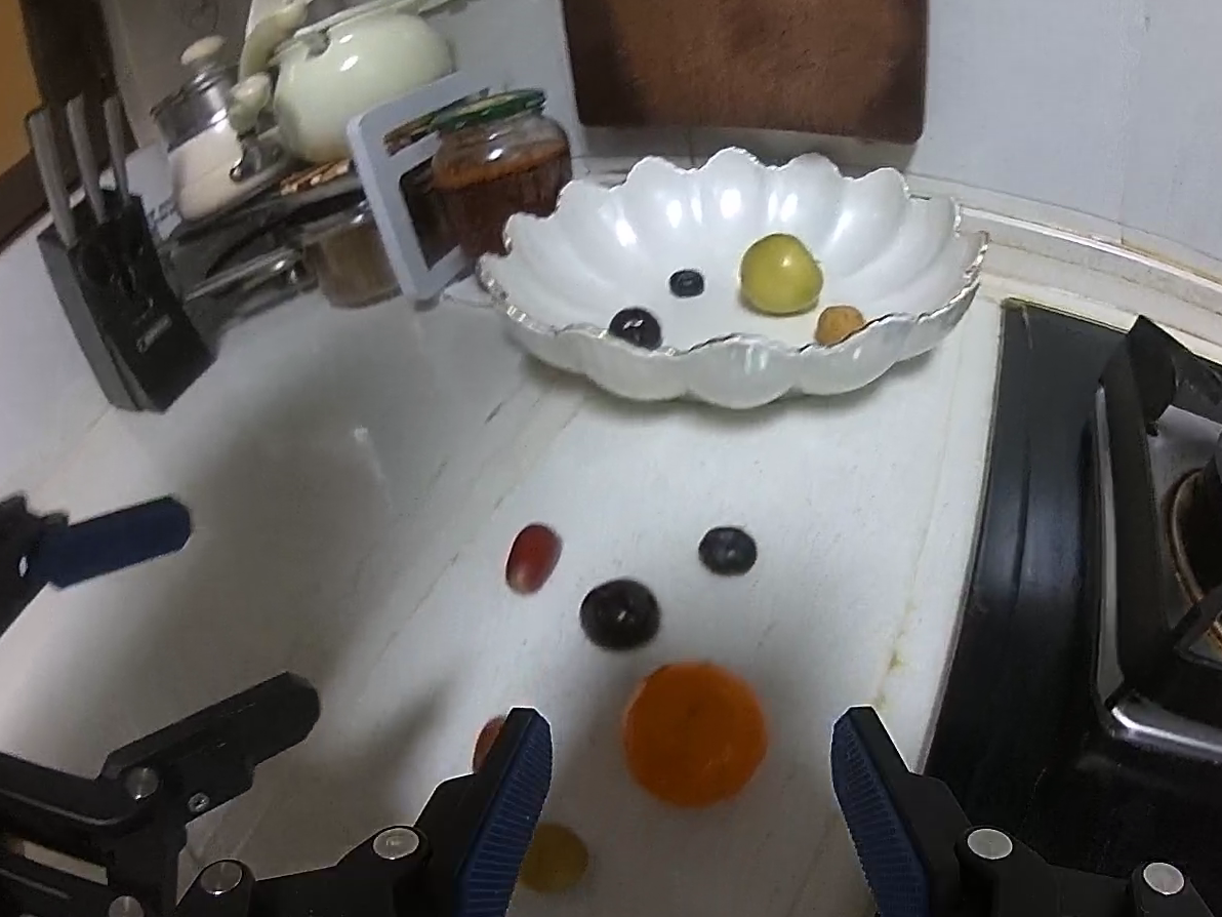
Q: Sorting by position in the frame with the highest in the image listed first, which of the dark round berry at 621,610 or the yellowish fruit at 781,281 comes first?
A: the yellowish fruit
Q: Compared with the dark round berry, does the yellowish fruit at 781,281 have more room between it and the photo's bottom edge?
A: yes
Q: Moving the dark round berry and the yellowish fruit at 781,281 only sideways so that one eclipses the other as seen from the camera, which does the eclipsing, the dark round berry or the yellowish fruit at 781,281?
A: the dark round berry
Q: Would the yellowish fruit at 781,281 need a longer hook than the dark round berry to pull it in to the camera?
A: yes
